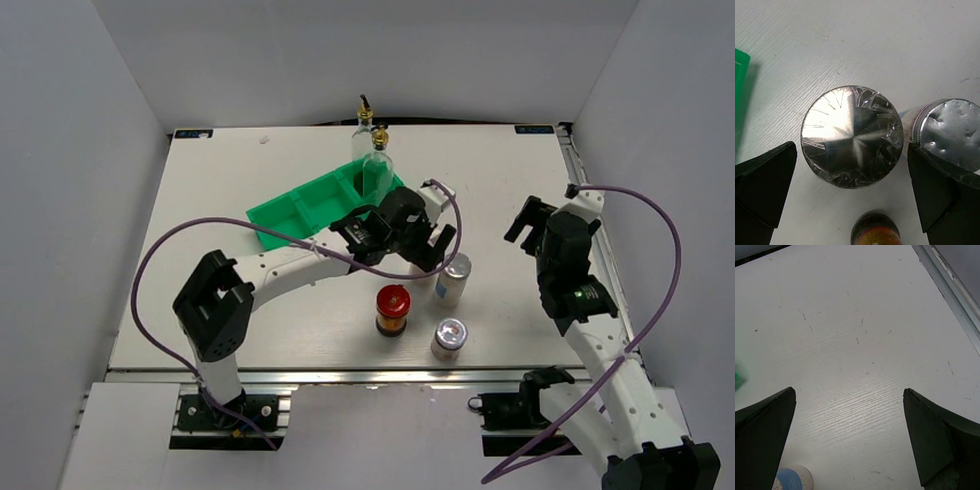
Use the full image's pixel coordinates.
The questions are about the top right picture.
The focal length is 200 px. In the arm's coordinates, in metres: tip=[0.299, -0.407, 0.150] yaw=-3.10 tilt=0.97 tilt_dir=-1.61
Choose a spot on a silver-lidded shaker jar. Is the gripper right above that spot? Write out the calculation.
Silver-lidded shaker jar: pixel (852, 136)
Spot straight below the gripper: (851, 146)
Gap right in the image ≈ -0.001 m
Gap up in the image ≈ 0.008 m
Image right, in the arm's axes = (cos(yaw), sin(yaw)) = (cos(-3.10), sin(-3.10)) = (-0.999, -0.042)
Image up, in the arm's axes = (-sin(yaw), cos(yaw)) = (0.042, -0.999)
Move = gap right × image right + gap up × image up = -0.001 × (-0.999, -0.042) + 0.008 × (0.042, -0.999) = (0.001, -0.008) m
Target = tip + move = (0.299, -0.407) + (0.001, -0.008) = (0.300, -0.415) m
Length of the move = √(0.001² + (-0.008)²) = 0.008 m
Lined up (within 0.02 m)? 0.008 < 0.02, so yes
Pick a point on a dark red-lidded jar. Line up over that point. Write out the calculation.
Dark red-lidded jar: pixel (874, 232)
Spot straight below the gripper: (851, 146)
Gap right in the image ≈ 0.035 m
Gap up in the image ≈ -0.102 m
Image right, in the arm's axes = (cos(yaw), sin(yaw)) = (cos(-3.10), sin(-3.10)) = (-0.999, -0.042)
Image up, in the arm's axes = (-sin(yaw), cos(yaw)) = (0.042, -0.999)
Move = gap right × image right + gap up × image up = 0.035 × (-0.999, -0.042) + (-0.102) × (0.042, -0.999) = (-0.039, 0.100) m
Target = tip + move = (0.299, -0.407) + (-0.039, 0.100) = (0.260, -0.307) m
Length of the move = √((-0.039)² + 0.100²) = 0.107 m
Lined up before the move (within 0.02 m)? 0.107 ≥ 0.02, so no
